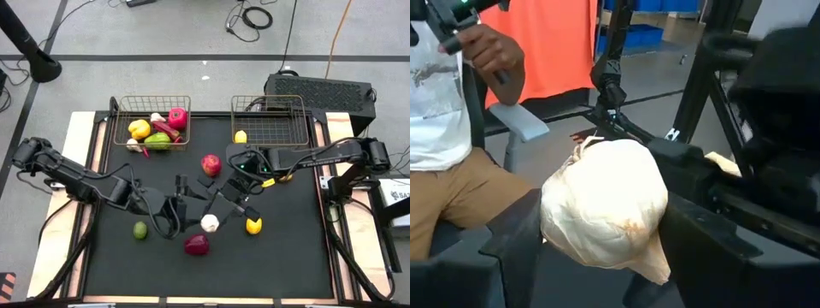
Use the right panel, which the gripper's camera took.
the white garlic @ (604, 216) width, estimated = 1.6 in
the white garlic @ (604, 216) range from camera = 3.4 in
